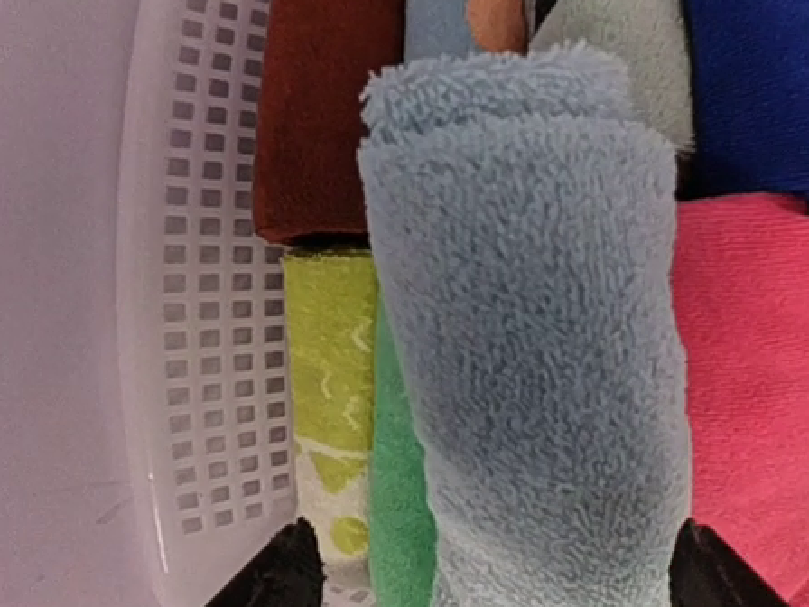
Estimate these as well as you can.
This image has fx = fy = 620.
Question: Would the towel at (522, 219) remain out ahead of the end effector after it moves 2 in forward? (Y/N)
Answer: N

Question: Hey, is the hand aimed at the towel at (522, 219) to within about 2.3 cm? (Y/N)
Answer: N

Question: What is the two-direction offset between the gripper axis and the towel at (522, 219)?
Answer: right by 0.2 in, up by 1.9 in

